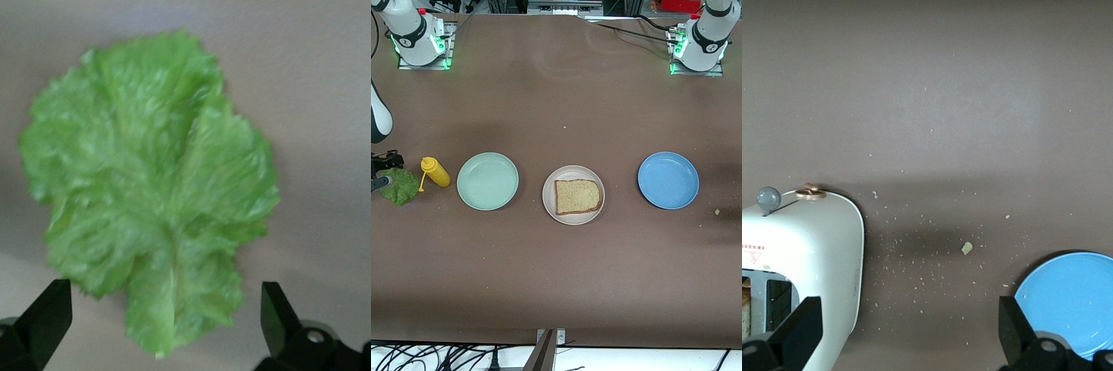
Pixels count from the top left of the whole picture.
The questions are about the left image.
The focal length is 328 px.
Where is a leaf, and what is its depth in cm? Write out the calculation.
Pixel: (150, 194)
Endpoints: (72, 67), (232, 315)
Apparent size = sqrt((232 - 72)**2 + (315 - 67)**2) = 295 px
Real size ~ 14.8 cm
Depth = focal length * real size / apparent size = 328 * 14.8 / 295 = 16.5 cm
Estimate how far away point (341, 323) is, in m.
0.178
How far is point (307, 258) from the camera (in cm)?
16.8
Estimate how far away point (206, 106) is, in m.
0.139
